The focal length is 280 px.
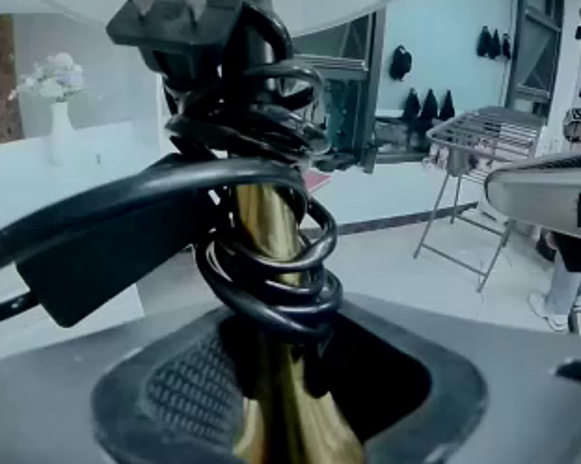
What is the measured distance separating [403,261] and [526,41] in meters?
2.45

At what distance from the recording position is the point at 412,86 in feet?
6.02

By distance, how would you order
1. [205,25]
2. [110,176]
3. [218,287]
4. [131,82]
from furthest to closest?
[131,82] → [110,176] → [218,287] → [205,25]

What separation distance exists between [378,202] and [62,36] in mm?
2044

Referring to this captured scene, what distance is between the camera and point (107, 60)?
87.2 cm

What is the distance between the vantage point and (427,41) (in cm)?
166.4

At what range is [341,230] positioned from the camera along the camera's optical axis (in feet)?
6.24

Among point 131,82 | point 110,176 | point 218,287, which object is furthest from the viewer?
point 131,82

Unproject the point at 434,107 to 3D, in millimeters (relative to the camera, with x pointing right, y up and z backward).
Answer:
(1164, 924, -1935)

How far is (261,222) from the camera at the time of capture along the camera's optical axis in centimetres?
8.1

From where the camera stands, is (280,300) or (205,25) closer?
(205,25)

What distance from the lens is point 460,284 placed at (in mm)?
1559

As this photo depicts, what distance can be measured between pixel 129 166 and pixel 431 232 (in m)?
1.97

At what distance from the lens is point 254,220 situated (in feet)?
0.27

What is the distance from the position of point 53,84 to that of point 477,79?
2902 mm

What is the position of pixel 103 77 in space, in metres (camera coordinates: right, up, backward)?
(-0.793, 0.601, -0.904)

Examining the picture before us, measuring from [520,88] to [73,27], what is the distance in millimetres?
3554

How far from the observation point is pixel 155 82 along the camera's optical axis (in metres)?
0.78

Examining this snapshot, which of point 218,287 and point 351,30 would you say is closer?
point 218,287

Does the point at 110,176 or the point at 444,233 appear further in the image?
the point at 444,233

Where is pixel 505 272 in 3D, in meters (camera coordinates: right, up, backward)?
(1.356, -0.333, -1.622)

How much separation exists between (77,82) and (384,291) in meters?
1.64

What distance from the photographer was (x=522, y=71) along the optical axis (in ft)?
6.58
